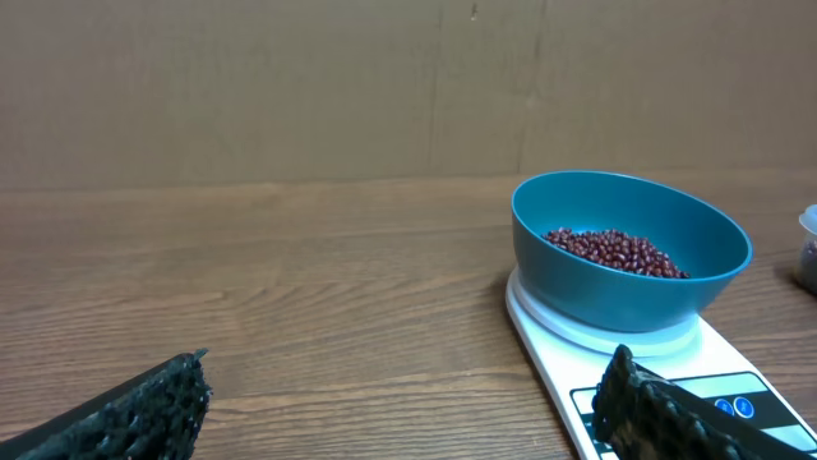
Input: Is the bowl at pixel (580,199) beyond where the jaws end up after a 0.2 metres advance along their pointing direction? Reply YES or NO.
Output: YES.
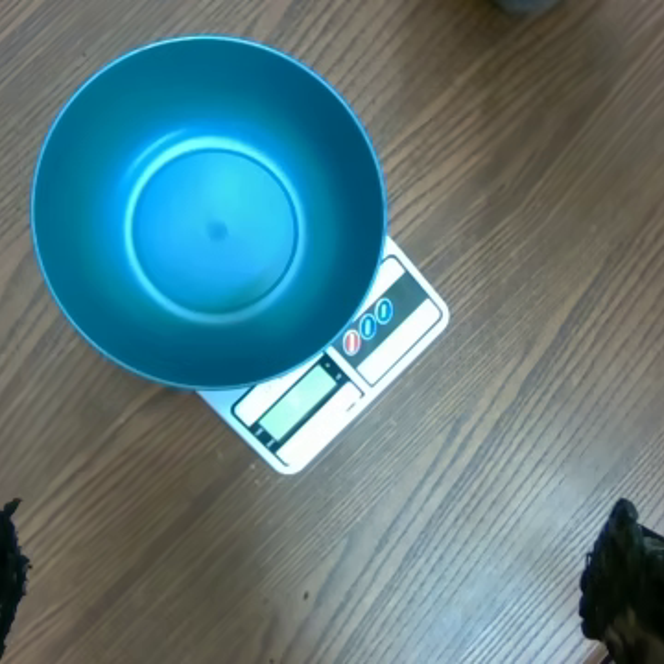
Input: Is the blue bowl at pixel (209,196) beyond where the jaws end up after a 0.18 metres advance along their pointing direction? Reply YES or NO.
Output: YES.
